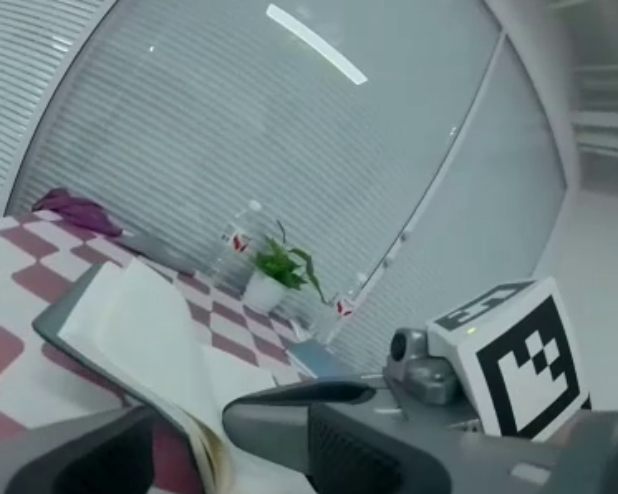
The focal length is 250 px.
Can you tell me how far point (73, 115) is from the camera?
43.1 cm

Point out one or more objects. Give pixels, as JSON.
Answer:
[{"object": "notebook", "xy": [136, 335]}]

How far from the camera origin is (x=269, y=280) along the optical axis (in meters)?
0.585

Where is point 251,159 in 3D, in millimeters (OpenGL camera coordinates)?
(-144, 233, -644)

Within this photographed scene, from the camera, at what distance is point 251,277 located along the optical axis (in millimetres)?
656

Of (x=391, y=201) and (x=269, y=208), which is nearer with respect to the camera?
(x=269, y=208)

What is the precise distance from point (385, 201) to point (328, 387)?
753mm

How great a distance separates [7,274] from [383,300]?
3.247 feet

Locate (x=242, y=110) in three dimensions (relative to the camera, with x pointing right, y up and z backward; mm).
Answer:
(-154, 361, -611)

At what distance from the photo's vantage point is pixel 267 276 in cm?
58.8

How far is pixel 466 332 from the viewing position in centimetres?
10.3

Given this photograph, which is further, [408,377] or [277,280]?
[277,280]

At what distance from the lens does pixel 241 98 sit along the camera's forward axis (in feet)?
1.978

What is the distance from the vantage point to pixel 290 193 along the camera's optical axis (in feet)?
2.309

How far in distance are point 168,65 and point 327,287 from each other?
77.7cm

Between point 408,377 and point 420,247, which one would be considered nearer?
point 408,377

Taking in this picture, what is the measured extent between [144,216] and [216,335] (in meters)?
0.407

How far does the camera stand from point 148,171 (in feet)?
1.776
